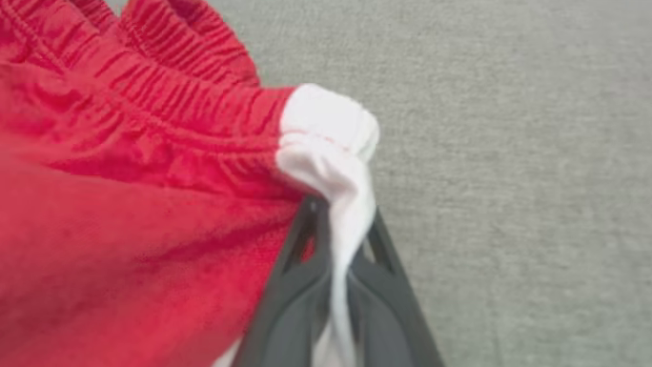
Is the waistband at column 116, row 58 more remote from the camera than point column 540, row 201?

Yep.

